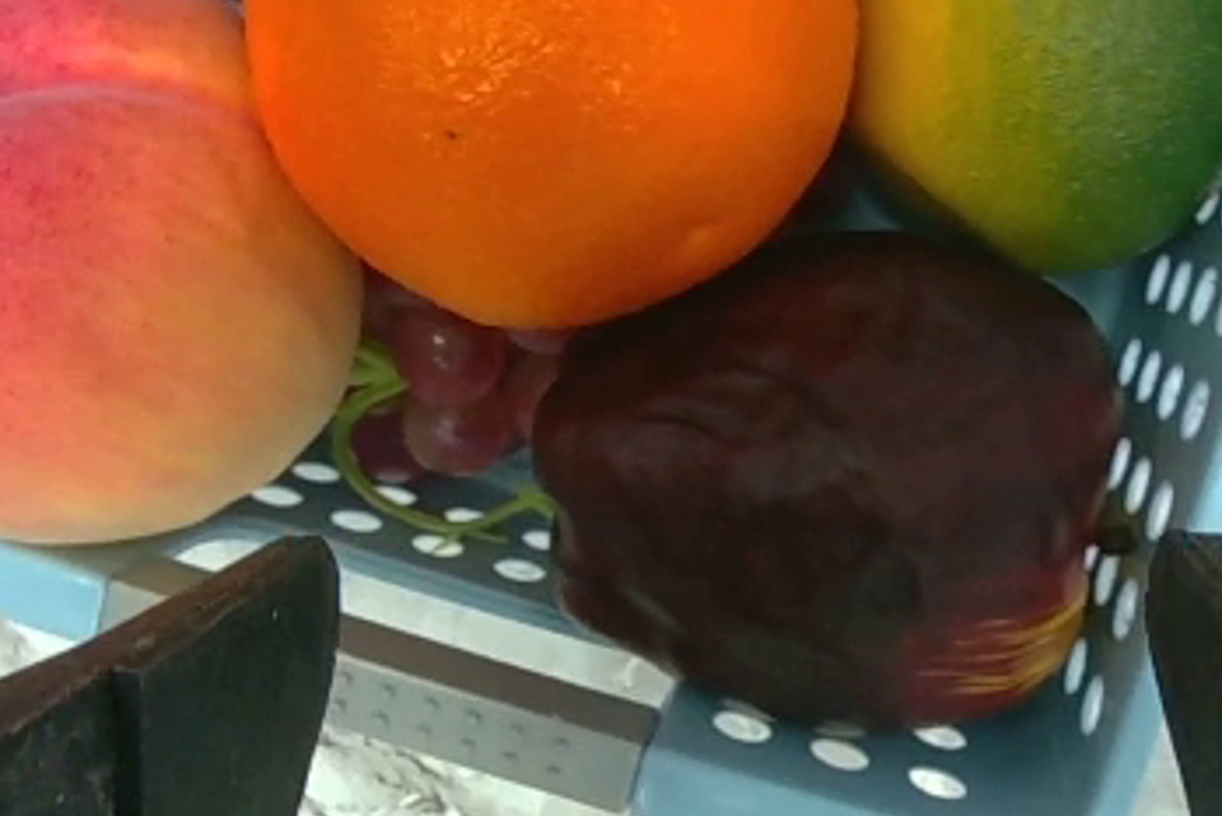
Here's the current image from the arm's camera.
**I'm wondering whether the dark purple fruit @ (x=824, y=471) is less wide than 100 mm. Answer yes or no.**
yes

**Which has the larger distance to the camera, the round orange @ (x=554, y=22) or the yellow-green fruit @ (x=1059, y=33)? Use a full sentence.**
Out of the round orange @ (x=554, y=22) and the yellow-green fruit @ (x=1059, y=33), the one further from the camera is the yellow-green fruit.

